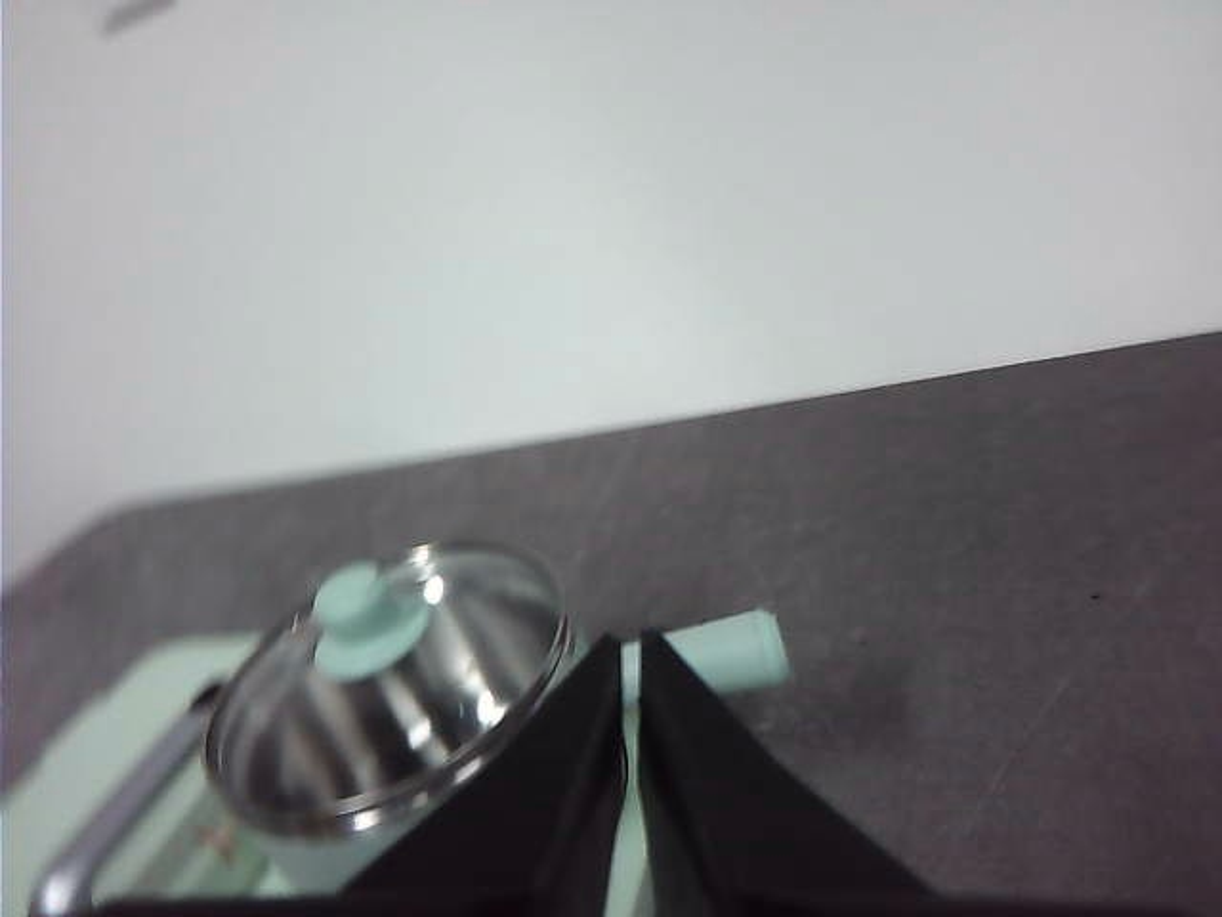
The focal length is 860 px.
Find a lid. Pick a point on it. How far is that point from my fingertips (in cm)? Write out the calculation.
Where the fingertips would meet: pixel (633, 662), depth ≈ 12.3 cm
Lid: pixel (384, 696), depth ≈ 35.0 cm
Forward = object depth - fingertip depth = 35.0 - 12.3 = 22.7 cm
Right of the fingertips ≈ -9.9 cm
Down from the fingertips ≈ 6.8 cm
Distance = √(forward² + right² + down²) = √(22.7² + (-9.9)² + 6.8²) = 25.7 cm
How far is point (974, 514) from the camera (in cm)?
55.9
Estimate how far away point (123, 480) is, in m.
1.041
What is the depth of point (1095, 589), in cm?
47.4
